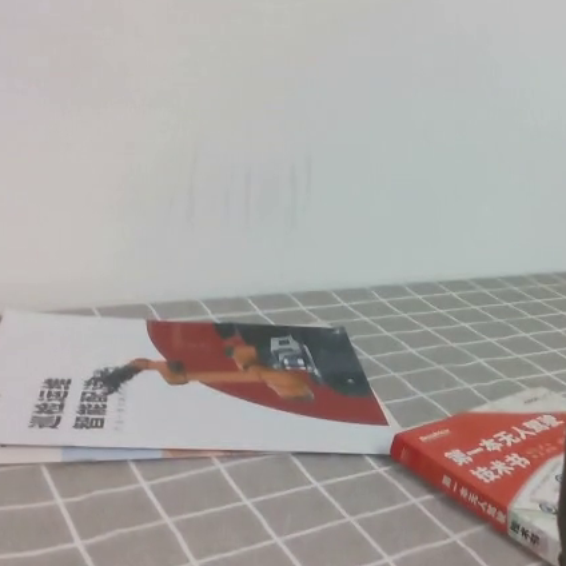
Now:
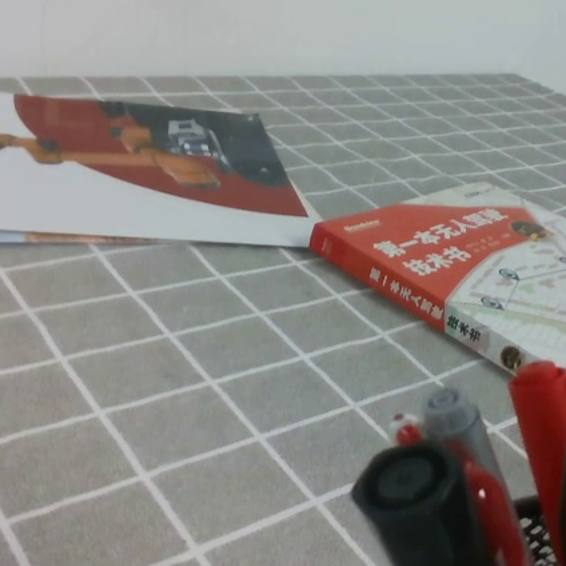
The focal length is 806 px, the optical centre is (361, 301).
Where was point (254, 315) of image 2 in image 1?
[345, 520]
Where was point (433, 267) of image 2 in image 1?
[496, 474]
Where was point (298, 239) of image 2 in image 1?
[380, 447]
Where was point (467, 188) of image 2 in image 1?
[526, 394]
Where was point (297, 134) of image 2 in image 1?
[377, 343]
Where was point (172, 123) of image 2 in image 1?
[273, 340]
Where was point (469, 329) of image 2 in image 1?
[529, 533]
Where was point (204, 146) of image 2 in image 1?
[300, 360]
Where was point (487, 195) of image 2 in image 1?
[545, 401]
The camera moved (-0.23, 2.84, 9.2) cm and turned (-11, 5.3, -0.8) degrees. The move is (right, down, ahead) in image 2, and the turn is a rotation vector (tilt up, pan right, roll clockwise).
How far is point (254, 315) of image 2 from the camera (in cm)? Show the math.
Match in image 1: (345, 520)
Lens distortion: small
Without the rotation = (345, 520) rotated by (11, -5.3, 0.8) degrees = (270, 360)
Disparity in y = 360 - 315 = 45 px
Pixels from centre = 360 - 301 = 59 px
Depth = (focal length * move down - pixels from centre * move ahead) / disparity = (806 * 2.84 - 59 * 9.2) / 45 = (2289.04 - 542.8) / 45 = 1746.24 / 45 = 38.8 cm
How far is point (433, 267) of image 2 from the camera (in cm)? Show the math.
Match in image 1: (496, 474)
Lens distortion: small
Without the rotation = (496, 474) rotated by (11, -5.3, 0.8) degrees = (417, 317)
Disparity in y = 317 - 267 = 50 px
Pixels from centre = 317 - 301 = 16 px
Depth = (focal length * move down - pixels from centre * move ahead) / disparity = (806 * 2.84 - 16 * 9.2) / 50 = (2289.04 - 147.2) / 50 = 2141.84 / 50 = 42.8 cm
